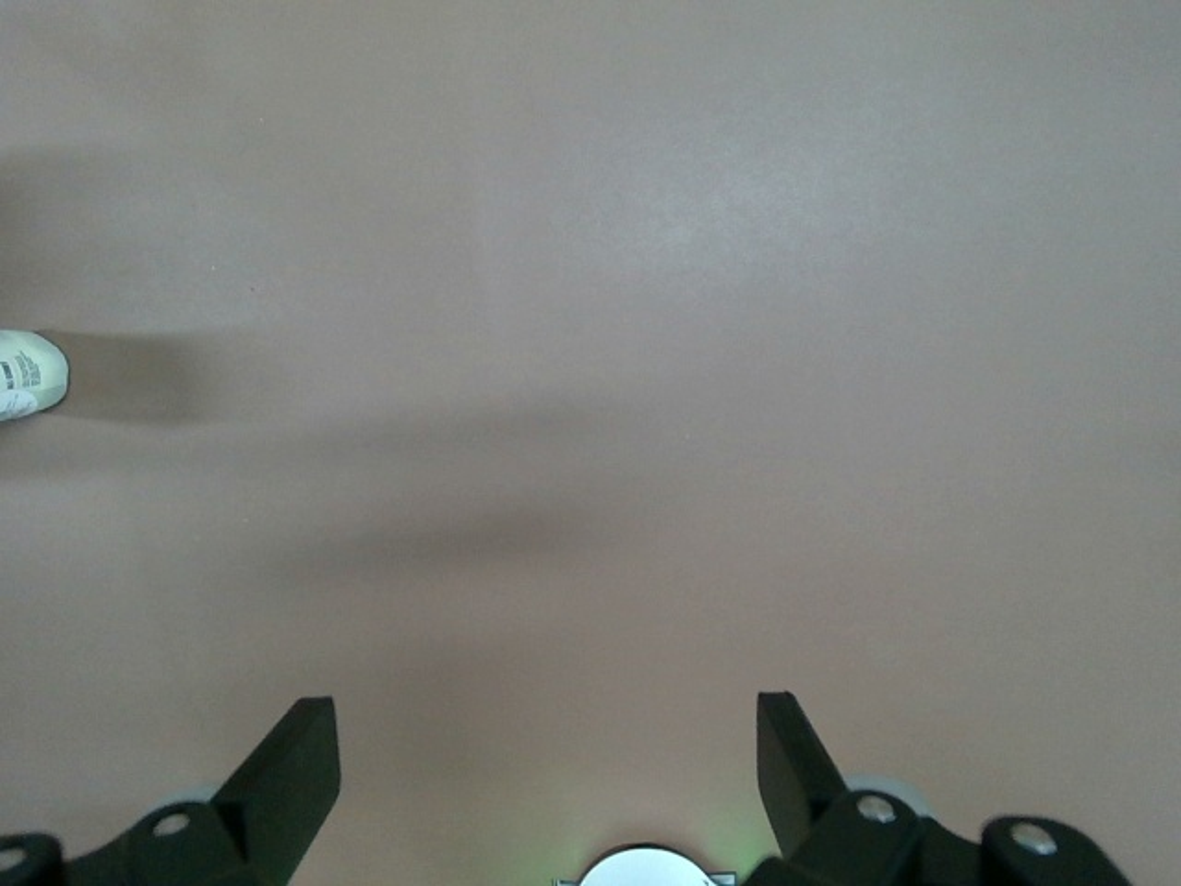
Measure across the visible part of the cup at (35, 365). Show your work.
Physical size ≈ 6.9 cm
Edges: (35, 333), (35, 414)
Apparent size = 414 - 333 = 81 px
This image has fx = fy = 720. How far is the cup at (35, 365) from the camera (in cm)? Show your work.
Depth = focal length · physical size / apparent size = 720 · 6.9 / 81 = 61.3 cm
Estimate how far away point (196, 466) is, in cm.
64.7
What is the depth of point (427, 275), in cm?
60.4
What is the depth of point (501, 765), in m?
0.709
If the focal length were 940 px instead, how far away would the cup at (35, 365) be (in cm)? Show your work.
Depth = focal length · physical size / apparent size = 940 · 6.9 / 81 = 80.1 cm
